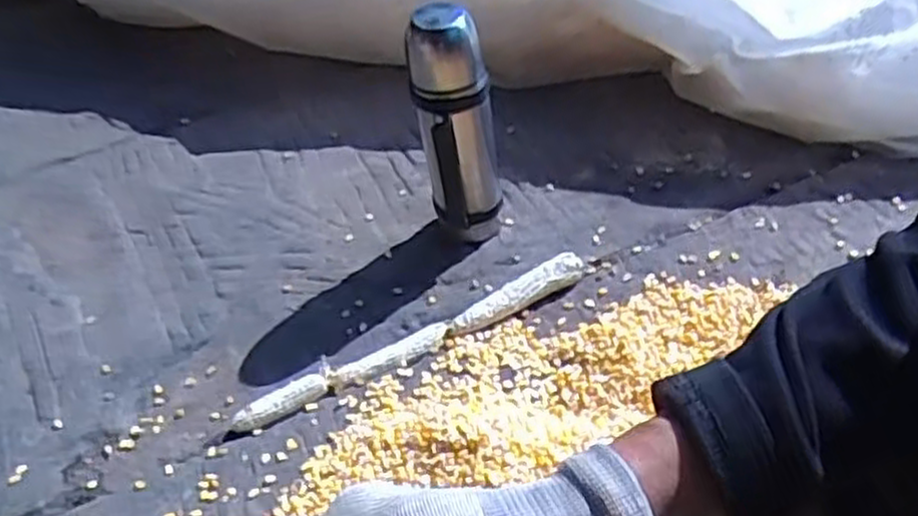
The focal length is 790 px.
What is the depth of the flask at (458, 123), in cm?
103.6
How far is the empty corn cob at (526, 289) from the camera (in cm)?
103.9
